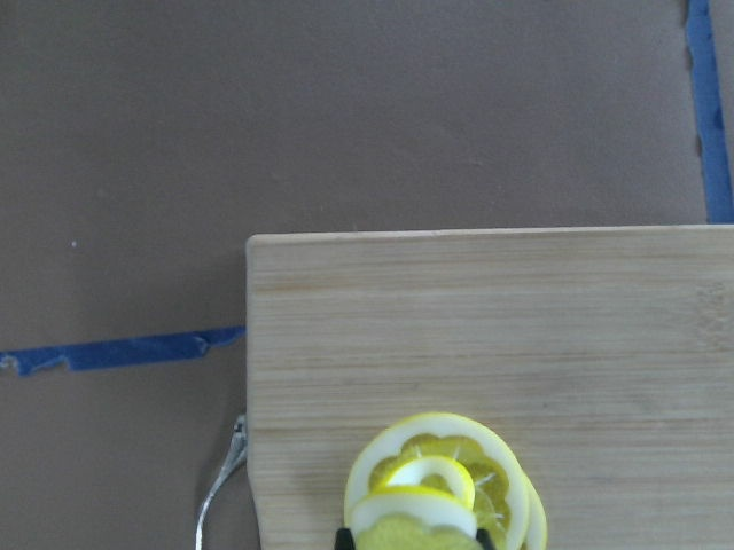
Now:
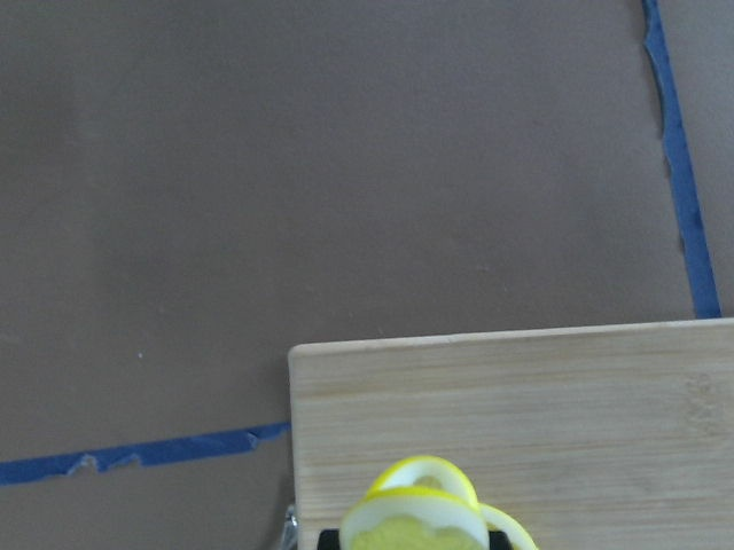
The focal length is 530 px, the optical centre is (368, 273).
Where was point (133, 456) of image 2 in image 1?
[61, 359]
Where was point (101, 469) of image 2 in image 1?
[23, 372]
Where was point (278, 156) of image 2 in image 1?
[244, 20]
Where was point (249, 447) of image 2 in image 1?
[197, 353]
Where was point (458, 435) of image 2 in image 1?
[438, 341]
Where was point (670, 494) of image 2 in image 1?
[671, 414]
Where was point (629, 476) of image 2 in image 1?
[627, 392]
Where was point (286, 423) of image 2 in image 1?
[241, 326]
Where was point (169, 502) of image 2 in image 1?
[102, 412]
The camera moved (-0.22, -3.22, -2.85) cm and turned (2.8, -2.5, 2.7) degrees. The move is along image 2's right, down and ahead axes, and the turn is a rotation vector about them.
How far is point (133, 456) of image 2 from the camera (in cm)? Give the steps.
Same point in image 1: (61, 359)
Lens distortion: small
With the camera's turn undone = (61, 359) rotated by (-2.8, 2.5, -2.7) degrees = (93, 397)
Parallax in y = 397 - 456 = -59 px
Pixels from centre = 397 - 273 = 124 px
Depth = (focal length * move down - pixels from centre * move ahead) / parallax = (530 * (-3.22) - 124 * (-2.85)) / (-59) = (-1706.6 - (-353.4)) / (-59) = -1353.2 / (-59) = 22.9 cm
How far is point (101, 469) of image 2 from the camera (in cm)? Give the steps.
Same point in image 1: (23, 372)
Lens distortion: small
With the camera's turn undone = (23, 372) rotated by (-2.8, 2.5, -2.7) degrees = (57, 411)
Parallax in y = 411 - 469 = -58 px
Pixels from centre = 411 - 273 = 138 px
Depth = (focal length * move down - pixels from centre * move ahead) / parallax = (530 * (-3.22) - 138 * (-2.85)) / (-58) = (-1706.6 - (-393.3)) / (-58) = -1313.3 / (-58) = 22.6 cm
